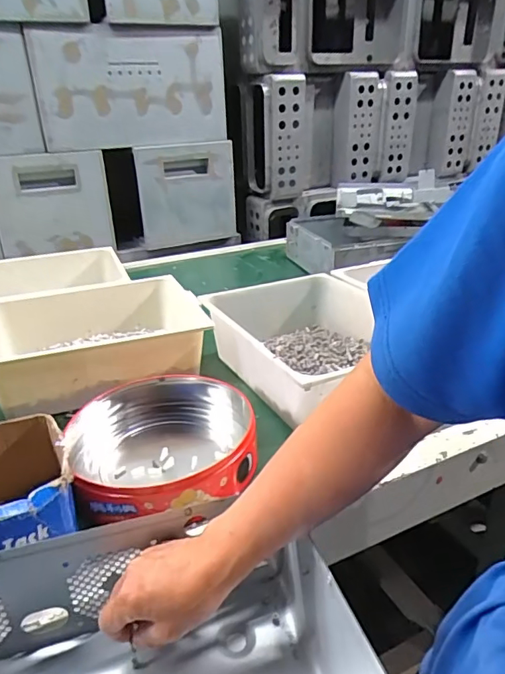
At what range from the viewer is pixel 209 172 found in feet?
5.09

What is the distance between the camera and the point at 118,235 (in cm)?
154.3

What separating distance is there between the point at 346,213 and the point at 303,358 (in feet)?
1.68

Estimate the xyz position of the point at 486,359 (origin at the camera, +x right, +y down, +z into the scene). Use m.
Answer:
(0.117, 0.011, 0.248)

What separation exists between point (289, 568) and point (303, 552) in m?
0.07

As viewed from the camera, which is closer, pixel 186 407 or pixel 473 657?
pixel 473 657

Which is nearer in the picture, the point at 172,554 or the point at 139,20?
the point at 172,554

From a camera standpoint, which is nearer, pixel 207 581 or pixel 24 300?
pixel 207 581

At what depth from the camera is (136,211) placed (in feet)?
4.99

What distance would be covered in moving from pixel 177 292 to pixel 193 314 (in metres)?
0.07

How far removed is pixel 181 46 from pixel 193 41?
57mm

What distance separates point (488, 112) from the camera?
6.294 ft

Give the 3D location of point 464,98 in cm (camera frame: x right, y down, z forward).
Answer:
(78.6, -88.2, 182.4)

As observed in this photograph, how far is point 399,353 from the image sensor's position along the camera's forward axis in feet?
0.94

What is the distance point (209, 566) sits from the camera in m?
0.37

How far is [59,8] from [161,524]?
1.41 meters

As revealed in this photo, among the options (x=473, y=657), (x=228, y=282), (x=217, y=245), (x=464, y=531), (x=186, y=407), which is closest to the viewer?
(x=473, y=657)

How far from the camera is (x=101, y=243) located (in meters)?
1.49

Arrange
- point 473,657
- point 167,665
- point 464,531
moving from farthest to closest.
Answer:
point 464,531 → point 167,665 → point 473,657

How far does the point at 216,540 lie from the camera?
1.221 ft

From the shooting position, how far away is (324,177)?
5.922 ft

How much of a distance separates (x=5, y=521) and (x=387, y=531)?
45.6cm

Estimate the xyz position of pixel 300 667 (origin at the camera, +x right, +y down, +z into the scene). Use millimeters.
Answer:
(39, 269, 402)
